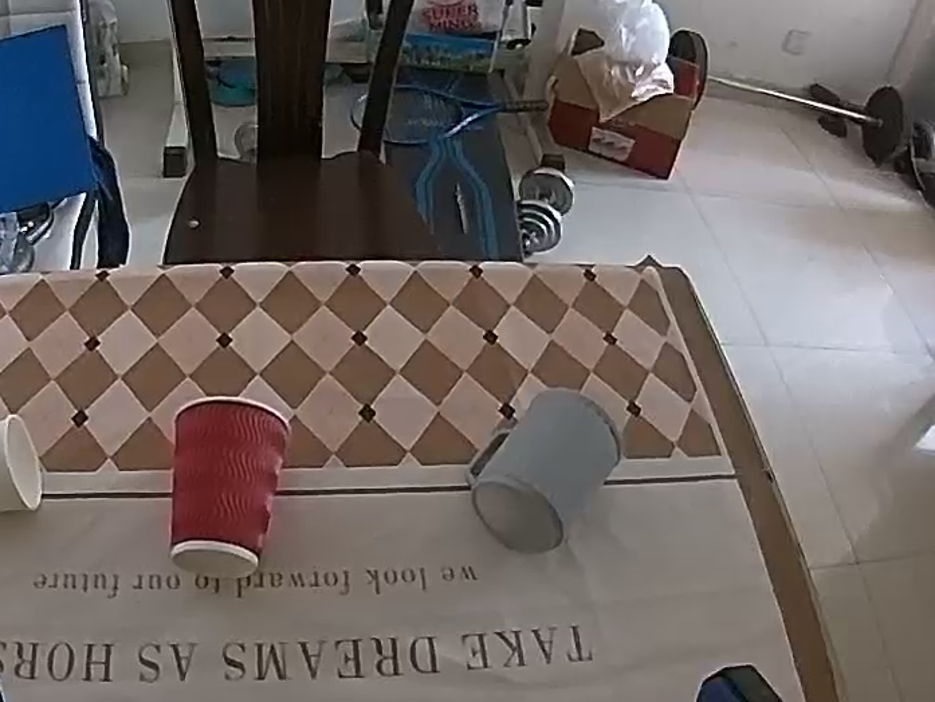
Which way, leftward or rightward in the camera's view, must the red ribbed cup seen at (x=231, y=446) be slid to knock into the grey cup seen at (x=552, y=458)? rightward
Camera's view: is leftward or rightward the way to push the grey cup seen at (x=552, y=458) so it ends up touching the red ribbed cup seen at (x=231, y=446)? leftward
